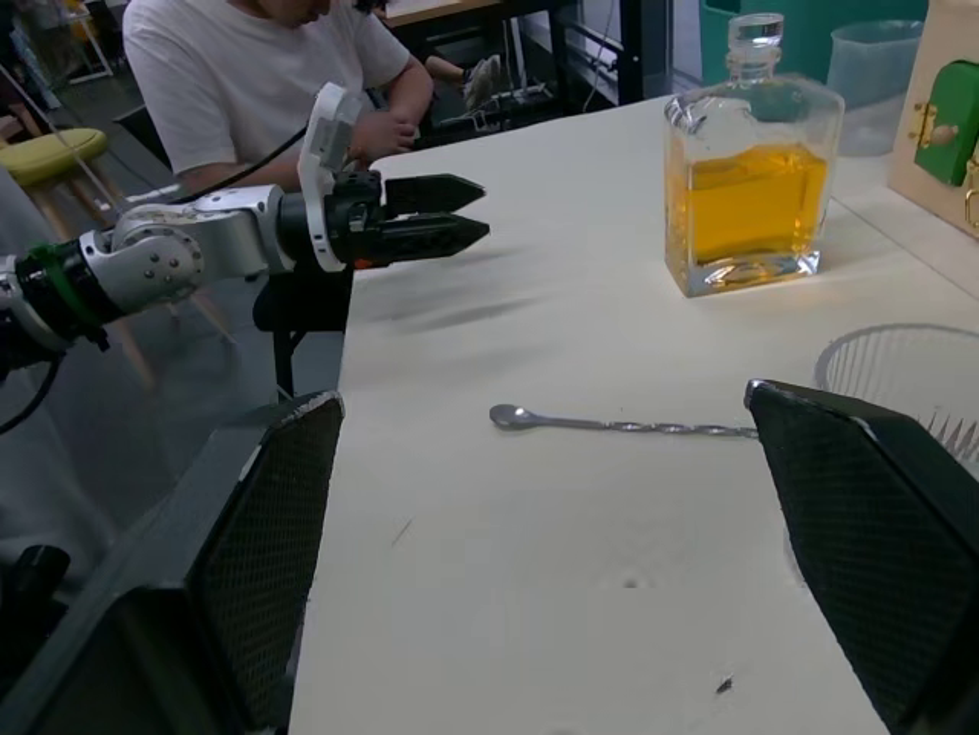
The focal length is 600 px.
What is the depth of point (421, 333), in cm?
42.7
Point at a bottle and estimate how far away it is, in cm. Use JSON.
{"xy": [753, 138], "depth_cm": 34.8}
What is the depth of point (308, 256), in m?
0.42
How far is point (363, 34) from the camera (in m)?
1.09
